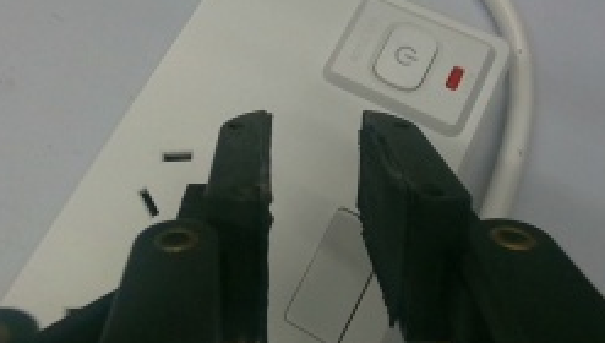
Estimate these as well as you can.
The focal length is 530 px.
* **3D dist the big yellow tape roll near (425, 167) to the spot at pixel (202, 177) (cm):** No big yellow tape roll in this image
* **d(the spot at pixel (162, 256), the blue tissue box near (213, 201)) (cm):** Can't see any blue tissue box
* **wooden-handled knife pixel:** Not in view
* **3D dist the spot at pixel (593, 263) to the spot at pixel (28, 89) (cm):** 17.9
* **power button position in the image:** (407, 57)
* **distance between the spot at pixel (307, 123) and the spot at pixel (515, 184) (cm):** 5.9
